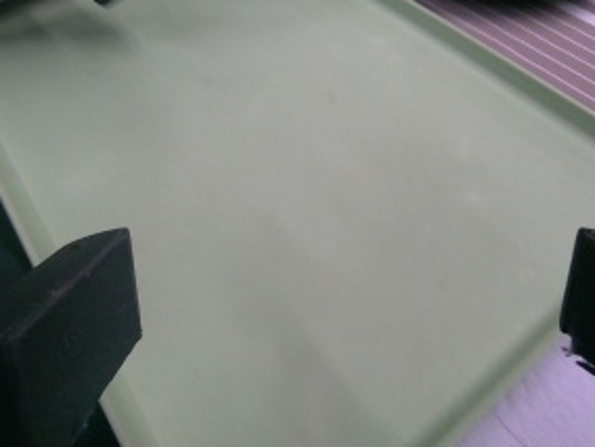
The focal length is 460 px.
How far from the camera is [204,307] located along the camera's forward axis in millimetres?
200

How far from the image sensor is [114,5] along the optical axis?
0.327 meters

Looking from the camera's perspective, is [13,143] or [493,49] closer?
[13,143]

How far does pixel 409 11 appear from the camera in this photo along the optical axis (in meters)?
0.297

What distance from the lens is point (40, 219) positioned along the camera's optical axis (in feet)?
0.753

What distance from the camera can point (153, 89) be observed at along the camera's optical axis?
278 mm

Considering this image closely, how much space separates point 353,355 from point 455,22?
23.7 cm

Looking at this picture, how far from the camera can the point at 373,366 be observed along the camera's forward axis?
183 mm

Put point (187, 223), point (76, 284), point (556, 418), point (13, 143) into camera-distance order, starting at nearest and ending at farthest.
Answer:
point (76, 284) → point (556, 418) → point (187, 223) → point (13, 143)

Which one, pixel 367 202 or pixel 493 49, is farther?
pixel 493 49

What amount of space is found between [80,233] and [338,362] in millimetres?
138

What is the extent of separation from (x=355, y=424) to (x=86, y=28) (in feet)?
0.993

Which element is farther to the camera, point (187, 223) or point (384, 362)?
point (187, 223)

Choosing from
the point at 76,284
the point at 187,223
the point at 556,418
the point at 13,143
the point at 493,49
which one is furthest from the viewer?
the point at 493,49

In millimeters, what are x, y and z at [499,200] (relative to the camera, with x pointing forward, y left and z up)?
(221, -100, 11)

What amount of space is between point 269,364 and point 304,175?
0.098 m

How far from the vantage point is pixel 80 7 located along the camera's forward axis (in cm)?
32.7

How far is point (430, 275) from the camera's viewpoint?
202mm

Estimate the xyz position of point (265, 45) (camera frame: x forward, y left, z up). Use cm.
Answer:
(29.5, 2.1, 11.6)

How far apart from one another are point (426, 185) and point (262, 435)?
0.138m

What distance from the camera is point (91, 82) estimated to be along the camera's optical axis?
28.3 cm

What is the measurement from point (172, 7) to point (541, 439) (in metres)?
0.333

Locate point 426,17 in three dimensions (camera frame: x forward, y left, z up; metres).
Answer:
(0.289, -0.083, 0.132)
